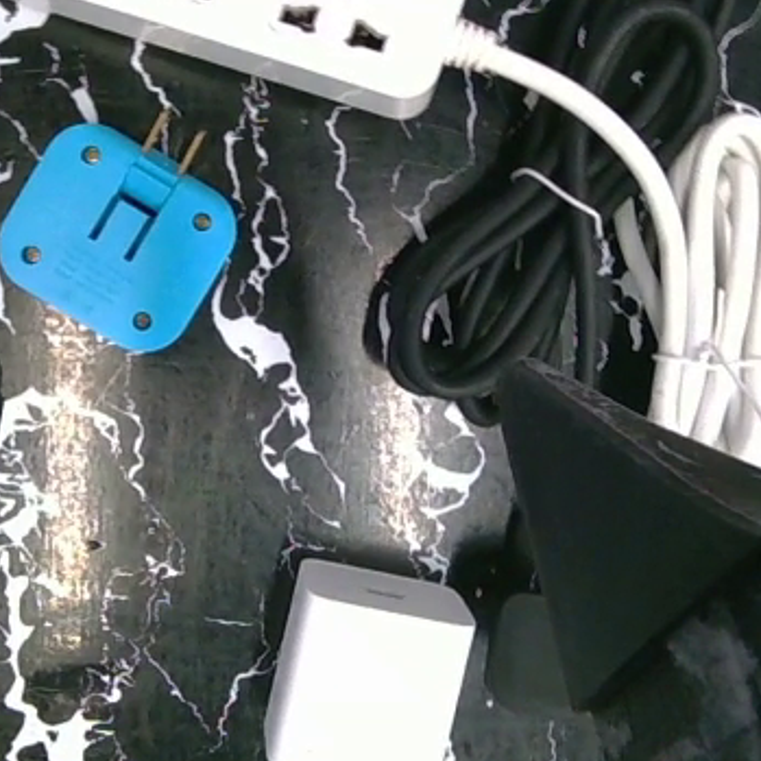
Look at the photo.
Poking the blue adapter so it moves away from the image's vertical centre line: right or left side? right
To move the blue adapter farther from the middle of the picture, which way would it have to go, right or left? left
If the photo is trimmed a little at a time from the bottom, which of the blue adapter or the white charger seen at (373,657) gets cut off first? the white charger
